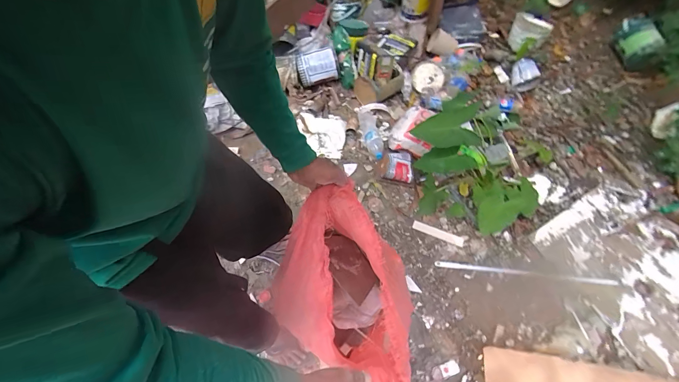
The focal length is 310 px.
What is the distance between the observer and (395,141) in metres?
1.437

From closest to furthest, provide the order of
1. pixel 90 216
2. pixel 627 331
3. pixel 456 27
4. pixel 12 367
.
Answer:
pixel 12 367 → pixel 90 216 → pixel 627 331 → pixel 456 27

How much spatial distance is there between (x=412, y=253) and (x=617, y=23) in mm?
1664

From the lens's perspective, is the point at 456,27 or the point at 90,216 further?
the point at 456,27

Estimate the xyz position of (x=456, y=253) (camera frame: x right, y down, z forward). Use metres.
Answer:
(0.470, 0.252, 1.260)

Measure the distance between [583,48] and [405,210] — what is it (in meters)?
1.386

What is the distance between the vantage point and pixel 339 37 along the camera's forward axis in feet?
5.102

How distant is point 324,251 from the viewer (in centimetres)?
67.8

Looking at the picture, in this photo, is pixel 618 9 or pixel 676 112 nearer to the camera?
pixel 676 112

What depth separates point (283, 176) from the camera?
4.604 feet

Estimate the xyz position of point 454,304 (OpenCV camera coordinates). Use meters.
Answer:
(0.428, 0.421, 1.174)

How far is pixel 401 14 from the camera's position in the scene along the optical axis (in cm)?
183.4

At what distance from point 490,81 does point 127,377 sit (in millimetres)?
1829

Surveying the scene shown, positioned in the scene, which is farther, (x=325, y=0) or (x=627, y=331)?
(x=325, y=0)

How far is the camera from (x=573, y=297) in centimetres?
116.5

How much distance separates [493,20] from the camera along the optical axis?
6.066 ft

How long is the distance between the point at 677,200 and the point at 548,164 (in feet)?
1.520

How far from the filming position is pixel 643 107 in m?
1.444

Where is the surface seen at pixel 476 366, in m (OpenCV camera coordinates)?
(0.463, 0.593, 1.063)

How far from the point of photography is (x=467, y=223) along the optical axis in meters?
1.311

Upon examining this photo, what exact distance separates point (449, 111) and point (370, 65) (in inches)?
20.08

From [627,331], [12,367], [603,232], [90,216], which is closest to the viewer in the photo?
[12,367]

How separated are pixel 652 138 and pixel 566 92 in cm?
39.5
